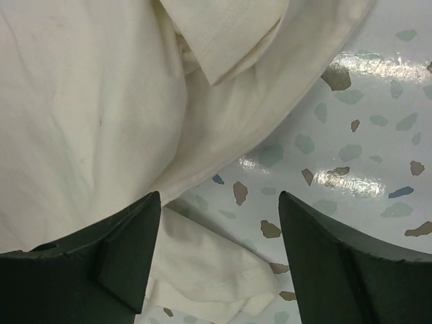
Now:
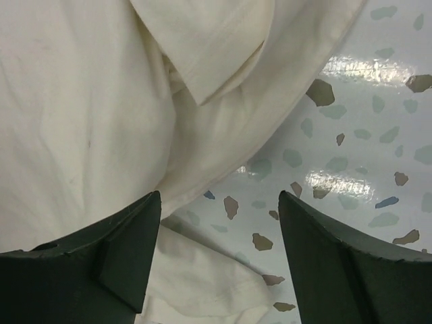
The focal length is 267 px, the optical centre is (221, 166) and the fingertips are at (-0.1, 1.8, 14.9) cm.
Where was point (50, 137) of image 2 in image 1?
[62, 116]
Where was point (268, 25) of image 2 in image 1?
[286, 2]
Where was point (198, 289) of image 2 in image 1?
[205, 274]
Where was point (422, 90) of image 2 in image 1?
out of view
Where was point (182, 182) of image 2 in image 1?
[191, 165]
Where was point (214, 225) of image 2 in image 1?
[222, 210]
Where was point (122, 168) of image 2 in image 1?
[132, 148]
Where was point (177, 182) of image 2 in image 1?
[187, 165]
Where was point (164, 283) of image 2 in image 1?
[171, 267]
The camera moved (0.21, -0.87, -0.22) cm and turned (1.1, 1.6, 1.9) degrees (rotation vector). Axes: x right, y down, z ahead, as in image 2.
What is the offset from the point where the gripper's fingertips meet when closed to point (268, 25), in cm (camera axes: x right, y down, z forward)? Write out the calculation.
In image 1: (286, 2)
Lens distortion: small
With the camera's turn undone = (286, 2) rotated by (-1.1, -1.6, -1.9) degrees = (272, 8)
Parallax in y = 8 - 25 = -17 px
Pixels from centre = 8 - 166 = -158 px
Depth = (focal length * move down - pixels from centre * move ahead) / parallax = (267 * (-0.87) - (-158) * (-0.22)) / (-17) = (-232.29 - 34.76) / (-17) = -267.05 / (-17) = 15.7 cm
Right of the camera = (x - centre x) * depth / focal length = (268 - 221) * 15.7 / 267 = 2.8 cm
Down from the camera = (y - centre y) * depth / focal length = (25 - 166) * 15.7 / 267 = -8.3 cm
From the fingertips = (right, down, depth) - fingertips = (2.8, -8.3, 15.7) - (-0.1, 1.8, 14.9) = (2.9, -10.1, 0.8) cm
Would closing now pinch that exact spot? no
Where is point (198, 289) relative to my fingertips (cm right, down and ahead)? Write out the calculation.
In image 1: (205, 274)
Lens distortion: small
With the camera's turn undone = (205, 274) rotated by (-1.1, -1.6, -1.9) degrees = (201, 281)
Parallax in y = 281 - 289 = -8 px, too small to triangulate
Depth by eye ≈ 23.9 cm
Right of the camera ≈ -2.1 cm
Down from the camera ≈ 11.2 cm
From the fingertips = (right, down, depth) - fingertips = (-2.1, 11.2, 23.9) - (-0.1, 1.8, 14.9) = (-2.0, 9.4, 9.0) cm
Would closing now pinch that exact spot? no
